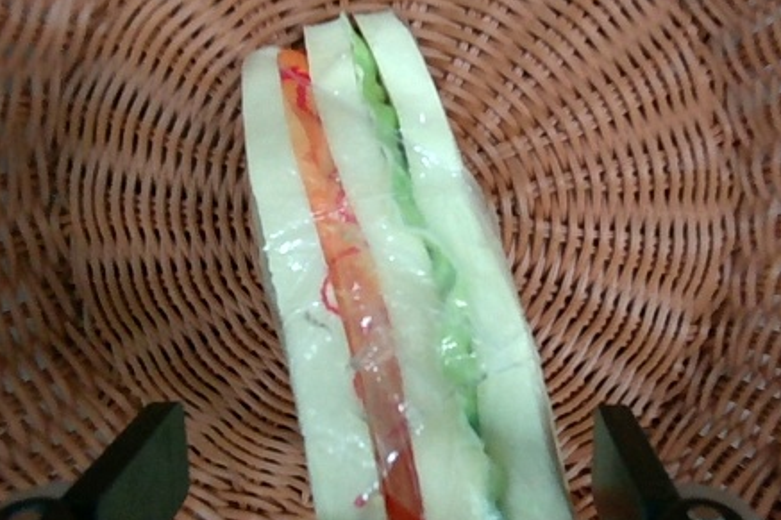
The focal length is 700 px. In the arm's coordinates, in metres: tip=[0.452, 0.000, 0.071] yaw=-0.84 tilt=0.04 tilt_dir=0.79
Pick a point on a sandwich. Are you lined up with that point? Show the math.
Sandwich: at (397, 365)
Spot straight below the gripper: (394, 417)
Error right in the image ≈ 0.003 m
Error up in the image ≈ 0.021 m
Image right, in the arm's axes = (cos(yaw), sin(yaw)) = (cos(-0.84), sin(-0.84)) = (0.667, -0.745)
Image up, in the arm's axes = (-sin(yaw), cos(yaw)) = (0.745, 0.667)
Move = error right * image right + error up * image up = 0.003 * (0.667, -0.745) + 0.021 * (0.745, 0.667) = (0.018, 0.012) m
Target = tip + move = (0.452, 0.000) + (0.018, 0.012) = (0.470, 0.012) m
Length of the move = sqrt(0.018^2 + 0.012^2) = 0.022 m
Lined up (within 0.02 m)? 0.022 >= 0.02, so no
